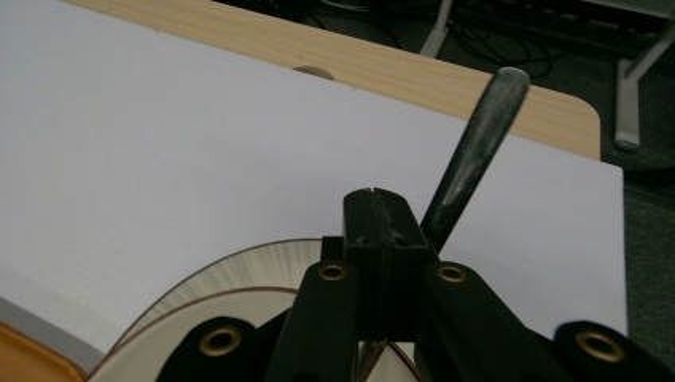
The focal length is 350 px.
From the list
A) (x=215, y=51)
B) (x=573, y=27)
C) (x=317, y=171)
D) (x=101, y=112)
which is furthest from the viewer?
(x=573, y=27)

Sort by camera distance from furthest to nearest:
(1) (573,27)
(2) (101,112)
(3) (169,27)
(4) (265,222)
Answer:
(1) (573,27) > (3) (169,27) > (2) (101,112) > (4) (265,222)

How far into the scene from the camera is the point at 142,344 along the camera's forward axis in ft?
0.35

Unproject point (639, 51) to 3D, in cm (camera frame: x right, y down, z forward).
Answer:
(133.2, -61.4, 151.7)

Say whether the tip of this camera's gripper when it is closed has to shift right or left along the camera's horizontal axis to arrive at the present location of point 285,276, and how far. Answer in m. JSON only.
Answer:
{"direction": "left", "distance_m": 0.033}

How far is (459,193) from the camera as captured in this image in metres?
0.08

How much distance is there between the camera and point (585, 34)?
1.59 m

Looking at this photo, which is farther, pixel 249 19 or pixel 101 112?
pixel 249 19

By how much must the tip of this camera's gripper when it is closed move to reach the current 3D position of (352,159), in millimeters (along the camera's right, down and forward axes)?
(2, -28, 128)

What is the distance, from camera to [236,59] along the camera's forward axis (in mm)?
301

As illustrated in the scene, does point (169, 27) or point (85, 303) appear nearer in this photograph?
point (85, 303)

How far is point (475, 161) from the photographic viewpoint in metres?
0.08

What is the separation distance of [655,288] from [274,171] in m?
1.16

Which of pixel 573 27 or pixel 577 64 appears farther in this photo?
pixel 573 27

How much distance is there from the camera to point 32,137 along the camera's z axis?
0.815 feet

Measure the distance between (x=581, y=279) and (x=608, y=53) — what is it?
1818 mm

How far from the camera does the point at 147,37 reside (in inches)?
12.53

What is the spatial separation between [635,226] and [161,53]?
1296 millimetres

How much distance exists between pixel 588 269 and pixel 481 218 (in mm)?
64

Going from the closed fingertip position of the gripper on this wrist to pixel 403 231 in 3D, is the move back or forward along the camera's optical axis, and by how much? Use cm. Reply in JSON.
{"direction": "back", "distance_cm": 2.9}

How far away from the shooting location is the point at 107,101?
0.887 ft

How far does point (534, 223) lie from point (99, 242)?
263mm

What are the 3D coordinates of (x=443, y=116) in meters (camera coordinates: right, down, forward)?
(0.082, -0.057, 0.267)

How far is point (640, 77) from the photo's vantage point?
1.34 metres

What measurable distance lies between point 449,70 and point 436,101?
4.8 centimetres

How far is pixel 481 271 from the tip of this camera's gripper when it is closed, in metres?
0.12

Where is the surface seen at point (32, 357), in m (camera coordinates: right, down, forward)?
(-0.143, 0.078, 0.162)
